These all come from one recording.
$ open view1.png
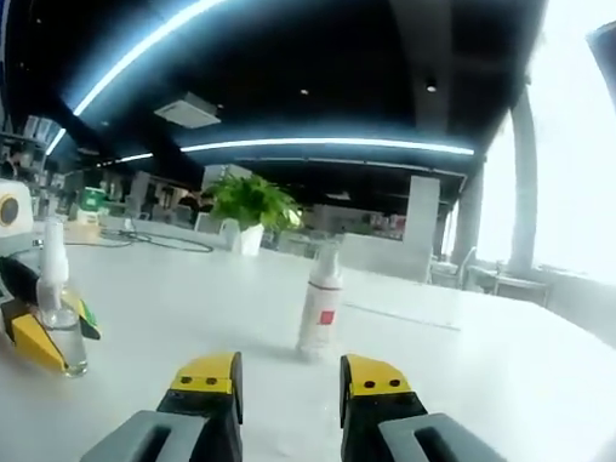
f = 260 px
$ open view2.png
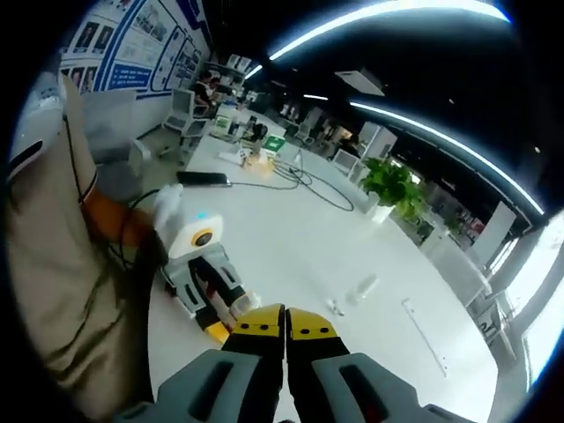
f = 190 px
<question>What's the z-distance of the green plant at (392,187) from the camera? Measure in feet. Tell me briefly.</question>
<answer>The green plant at (392,187) sits 2.4 feet from the camera.</answer>
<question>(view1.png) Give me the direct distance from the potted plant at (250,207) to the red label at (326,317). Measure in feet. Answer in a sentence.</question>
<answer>Measured in 3D, the distance from the potted plant at (250,207) to the red label at (326,317) is 2.3 feet.</answer>
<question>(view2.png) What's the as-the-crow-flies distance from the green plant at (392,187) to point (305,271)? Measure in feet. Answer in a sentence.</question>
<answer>distance from the green plant at (392,187) to point (305,271) is roughly 2.0 feet</answer>
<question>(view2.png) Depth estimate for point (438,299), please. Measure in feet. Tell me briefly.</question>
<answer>The picture puts point (438,299) at a depth of 1.7 feet.</answer>
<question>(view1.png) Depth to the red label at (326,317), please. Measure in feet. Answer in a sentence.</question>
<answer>The red label at (326,317) has a depth from the camera of 0.8 feet.</answer>
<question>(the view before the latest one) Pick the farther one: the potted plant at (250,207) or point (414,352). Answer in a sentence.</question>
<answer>In terms of distance to the camera, between the potted plant at (250,207) and point (414,352) the larger belongs to the potted plant at (250,207).</answer>
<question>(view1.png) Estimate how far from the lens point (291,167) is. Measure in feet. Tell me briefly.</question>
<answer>The distance from the camera to point (291,167) is 16.6 feet.</answer>
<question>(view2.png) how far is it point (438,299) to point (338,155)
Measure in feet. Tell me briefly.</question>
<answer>Point (438,299) and point (338,155) sit about 9.9 feet from each other.</answer>
